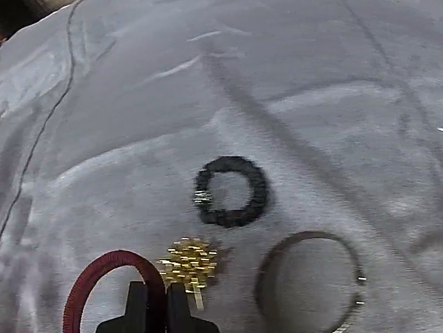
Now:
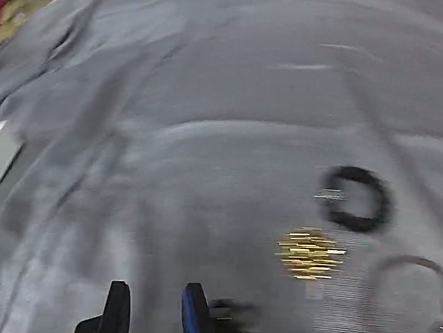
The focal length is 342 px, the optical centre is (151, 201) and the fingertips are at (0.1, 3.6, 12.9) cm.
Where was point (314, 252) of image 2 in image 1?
[194, 261]
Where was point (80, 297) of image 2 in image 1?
out of view
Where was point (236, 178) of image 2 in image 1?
[116, 209]
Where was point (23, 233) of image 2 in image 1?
out of view
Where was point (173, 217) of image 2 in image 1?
[69, 265]
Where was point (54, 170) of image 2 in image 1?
out of view
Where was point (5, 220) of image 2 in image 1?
out of view
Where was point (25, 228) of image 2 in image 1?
out of view
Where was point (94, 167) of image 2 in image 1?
[4, 236]
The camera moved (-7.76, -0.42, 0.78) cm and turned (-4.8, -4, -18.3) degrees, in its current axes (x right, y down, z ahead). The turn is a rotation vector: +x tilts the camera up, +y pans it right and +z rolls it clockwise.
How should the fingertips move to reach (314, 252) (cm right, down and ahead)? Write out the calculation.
Same point in image 1: (194, 261)
Lens distortion: too large to triangulate
Depth: about 20.8 cm
Right of the camera: about 10.9 cm
Down from the camera: about 3.4 cm
From the fingertips = (right, down, depth) - fingertips = (10.9, 3.4, 20.8) - (0.1, 3.6, 12.9) = (10.8, -0.2, 7.9) cm
Between the fingers? no
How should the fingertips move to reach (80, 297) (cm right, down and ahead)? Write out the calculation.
Same point in image 1: out of view, so can't triangulate
Depth: about 25.5 cm
Right of the camera: about -5.5 cm
Down from the camera: about 7.5 cm
From the fingertips = (right, down, depth) - fingertips = (-5.5, 7.5, 25.5) - (0.1, 3.6, 12.9) = (-5.6, 3.9, 12.6) cm
Between the fingers? no
